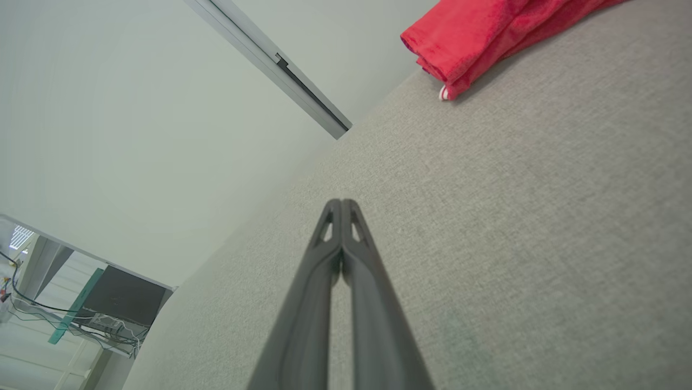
Q: What's the camera-distance offset of the spot at x=110, y=16 beyond the garment located at x=487, y=32? Measure in cm.
A: about 32.8 centimetres
Q: Find the distance between the spot at x=110, y=16 and the garment located at x=487, y=32. Measure in cm.
A: about 74.2 centimetres
Q: the spot at x=573, y=204 vs the spot at x=390, y=149, which is further away
A: the spot at x=390, y=149
Q: Does the camera see the spot at x=526, y=359 from a shorter distance than the spot at x=195, y=29?
A: yes
Q: Estimate the distance from the camera to the spot at x=114, y=139. Measure in cm.
A: about 70.6 centimetres
